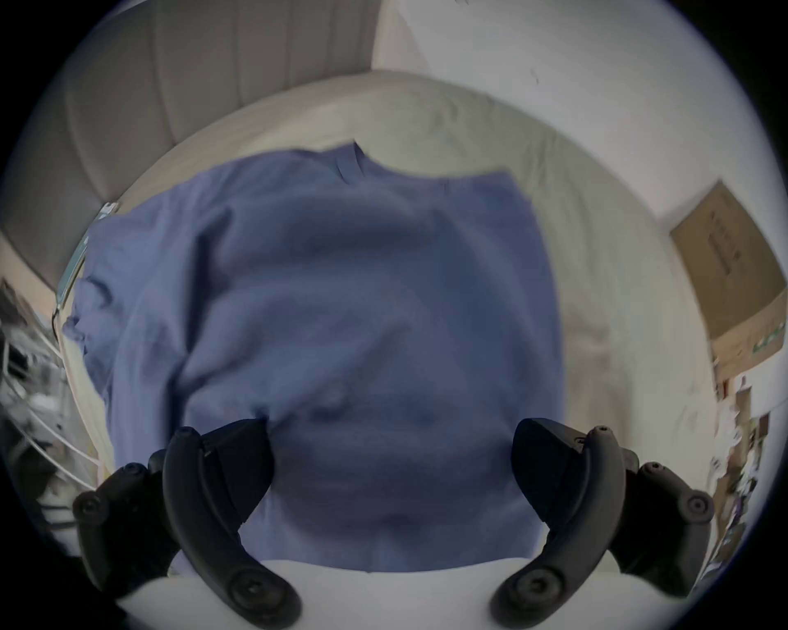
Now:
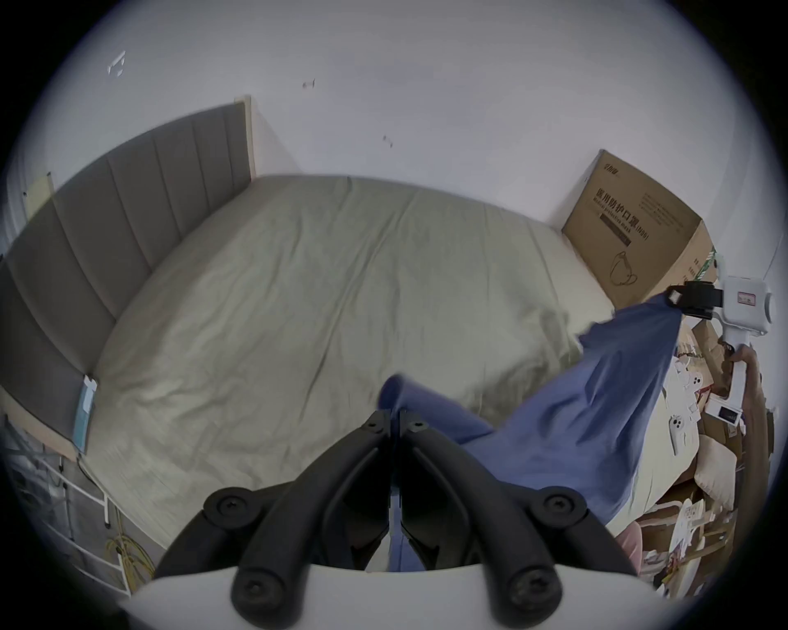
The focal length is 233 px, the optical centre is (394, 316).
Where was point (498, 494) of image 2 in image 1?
on the gripper
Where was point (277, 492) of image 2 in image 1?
on the gripper
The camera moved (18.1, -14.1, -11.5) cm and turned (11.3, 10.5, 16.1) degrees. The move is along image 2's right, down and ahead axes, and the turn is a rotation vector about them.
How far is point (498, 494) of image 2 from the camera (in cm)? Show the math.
Same point in image 1: it moves with the camera, so can't triangulate
Depth ≈ 4.8 cm
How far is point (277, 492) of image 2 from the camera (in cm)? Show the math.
Same point in image 1: it moves with the camera, so can't triangulate
Depth ≈ 5.4 cm
